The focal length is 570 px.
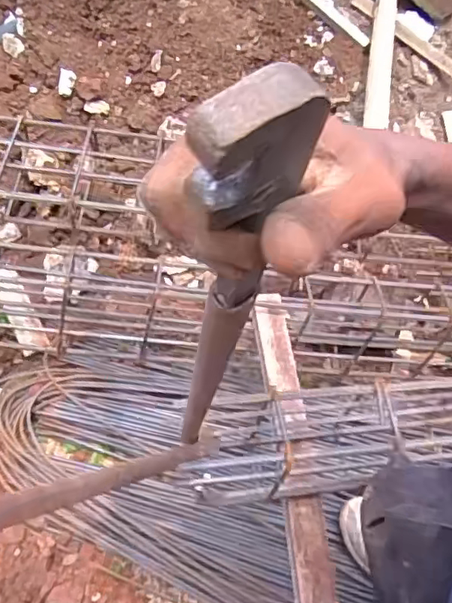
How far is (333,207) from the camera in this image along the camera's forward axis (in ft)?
0.610

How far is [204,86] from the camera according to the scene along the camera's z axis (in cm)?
143.3

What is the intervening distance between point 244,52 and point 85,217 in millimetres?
623

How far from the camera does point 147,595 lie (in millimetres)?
1137

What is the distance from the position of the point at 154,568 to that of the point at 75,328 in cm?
46.5

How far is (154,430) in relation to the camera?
4.103 ft

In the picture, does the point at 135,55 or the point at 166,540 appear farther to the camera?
the point at 135,55

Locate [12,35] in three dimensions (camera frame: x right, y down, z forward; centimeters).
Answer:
(-55.5, -69.0, 134.5)

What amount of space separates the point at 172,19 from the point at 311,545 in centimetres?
124.5

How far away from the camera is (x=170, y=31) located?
1.419m

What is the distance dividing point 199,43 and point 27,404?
3.250 feet

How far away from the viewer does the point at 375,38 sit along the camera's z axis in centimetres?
146.9

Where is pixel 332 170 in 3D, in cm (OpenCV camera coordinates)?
(3.9, -4.9, 20.4)

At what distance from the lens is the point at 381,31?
147.4cm

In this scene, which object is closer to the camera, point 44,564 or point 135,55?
point 44,564

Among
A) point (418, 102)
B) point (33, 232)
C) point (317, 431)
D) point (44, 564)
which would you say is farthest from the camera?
point (418, 102)

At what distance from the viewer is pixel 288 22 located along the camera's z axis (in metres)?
1.453

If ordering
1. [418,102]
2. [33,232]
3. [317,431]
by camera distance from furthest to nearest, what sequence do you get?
[418,102], [33,232], [317,431]

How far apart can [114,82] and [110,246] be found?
44.3 centimetres

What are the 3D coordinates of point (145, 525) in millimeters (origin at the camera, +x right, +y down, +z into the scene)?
(-156, 411, 1164)

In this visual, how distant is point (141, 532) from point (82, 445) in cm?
20.8

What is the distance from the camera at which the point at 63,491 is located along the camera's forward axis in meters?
0.559

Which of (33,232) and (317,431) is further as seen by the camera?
(33,232)
